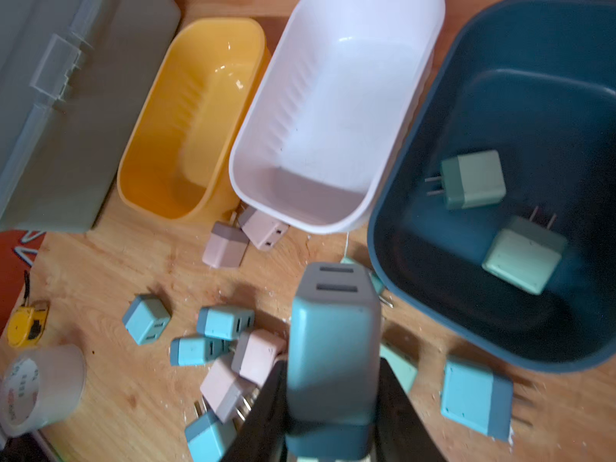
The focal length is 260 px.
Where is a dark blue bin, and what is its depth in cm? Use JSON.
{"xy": [573, 85], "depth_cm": 23.6}
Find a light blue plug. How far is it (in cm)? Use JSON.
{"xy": [146, 318], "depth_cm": 32.1}
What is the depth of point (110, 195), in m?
0.440
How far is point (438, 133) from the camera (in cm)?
25.9
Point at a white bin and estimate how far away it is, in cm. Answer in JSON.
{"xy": [326, 122], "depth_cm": 31.9}
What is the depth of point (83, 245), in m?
0.436
